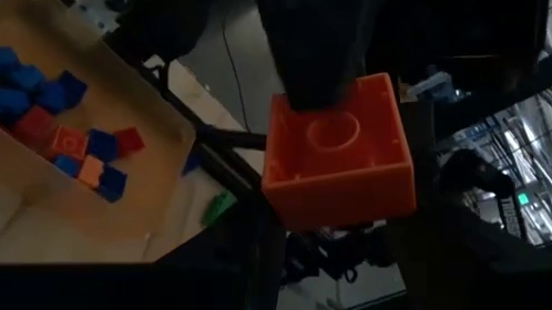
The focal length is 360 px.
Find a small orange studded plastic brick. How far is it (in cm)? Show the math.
Pixel: (338, 167)
Endpoints: (264, 169), (405, 141)
Apparent size = √((405 − 264)² + (169 − 141)²) = 144 px
True size ≈ 3.2 cm
Depth = focal length × true size / apparent size = 360 × 3.2 / 144 = 8.0 cm
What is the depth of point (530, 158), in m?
3.857
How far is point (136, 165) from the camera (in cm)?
46.7
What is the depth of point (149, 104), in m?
0.497
